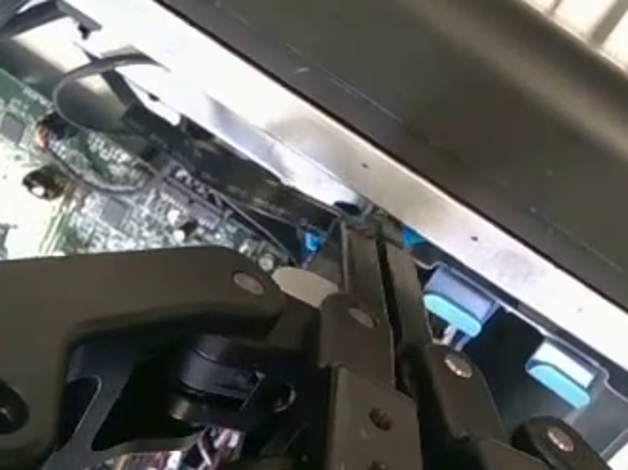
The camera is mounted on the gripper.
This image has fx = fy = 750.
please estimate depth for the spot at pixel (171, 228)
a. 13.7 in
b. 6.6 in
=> a
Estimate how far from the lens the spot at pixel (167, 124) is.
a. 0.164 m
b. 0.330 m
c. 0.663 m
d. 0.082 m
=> b
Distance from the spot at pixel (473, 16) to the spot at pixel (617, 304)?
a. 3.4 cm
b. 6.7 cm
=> b
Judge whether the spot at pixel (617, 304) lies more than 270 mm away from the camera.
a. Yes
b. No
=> b
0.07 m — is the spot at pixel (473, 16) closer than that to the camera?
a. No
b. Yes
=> a
